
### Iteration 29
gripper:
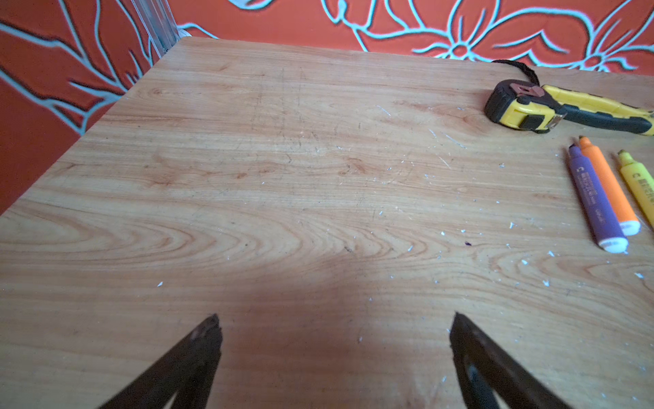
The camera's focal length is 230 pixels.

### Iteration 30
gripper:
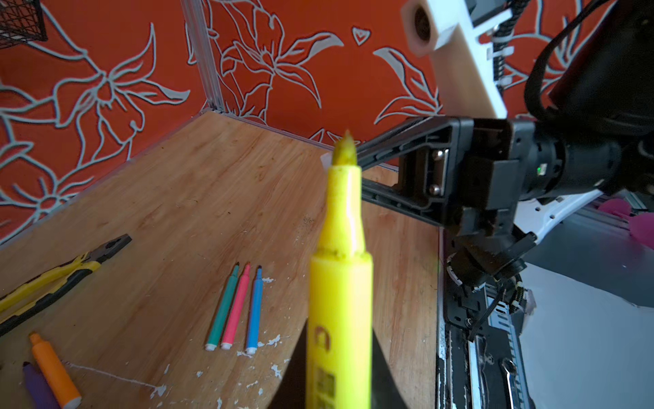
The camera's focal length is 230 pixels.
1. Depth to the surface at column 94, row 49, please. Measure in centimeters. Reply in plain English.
Seen from the camera, the surface at column 94, row 49 lies at a depth of 43.9 cm.
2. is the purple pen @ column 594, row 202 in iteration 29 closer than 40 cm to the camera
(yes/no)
Yes.
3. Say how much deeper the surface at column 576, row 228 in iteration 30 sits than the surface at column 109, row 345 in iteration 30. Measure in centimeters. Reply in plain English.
Taking the surface at column 109, row 345 in iteration 30 as the reference, the surface at column 576, row 228 in iteration 30 is farther away by 25.2 cm.
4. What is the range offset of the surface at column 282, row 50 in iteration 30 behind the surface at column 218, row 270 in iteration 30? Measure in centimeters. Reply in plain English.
From the viewpoint, the surface at column 282, row 50 in iteration 30 is farther than the surface at column 218, row 270 in iteration 30 by approximately 20.3 cm.
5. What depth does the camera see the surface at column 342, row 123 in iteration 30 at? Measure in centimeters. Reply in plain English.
The surface at column 342, row 123 in iteration 30 sits 67.5 cm from the camera.
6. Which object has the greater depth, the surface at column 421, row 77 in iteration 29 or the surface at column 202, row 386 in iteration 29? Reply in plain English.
Ranking the surface at column 421, row 77 in iteration 29 and the surface at column 202, row 386 in iteration 29 by depth, the farther comes out as the surface at column 421, row 77 in iteration 29.
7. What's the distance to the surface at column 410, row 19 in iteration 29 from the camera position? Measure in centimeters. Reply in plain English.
The surface at column 410, row 19 in iteration 29 has a depth from the camera of 37.2 cm.
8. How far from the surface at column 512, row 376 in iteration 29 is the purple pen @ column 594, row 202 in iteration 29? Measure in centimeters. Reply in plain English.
As the crow flies, the purple pen @ column 594, row 202 in iteration 29 to the surface at column 512, row 376 in iteration 29 is 23.3 cm.
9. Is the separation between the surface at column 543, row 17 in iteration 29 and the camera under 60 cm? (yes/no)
Yes.
